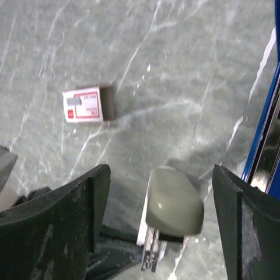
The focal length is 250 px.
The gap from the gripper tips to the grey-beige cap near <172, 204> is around 2.9 centimetres.
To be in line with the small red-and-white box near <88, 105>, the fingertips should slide 8.5 centimetres to the left.
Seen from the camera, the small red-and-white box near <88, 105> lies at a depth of 27.6 centimetres.
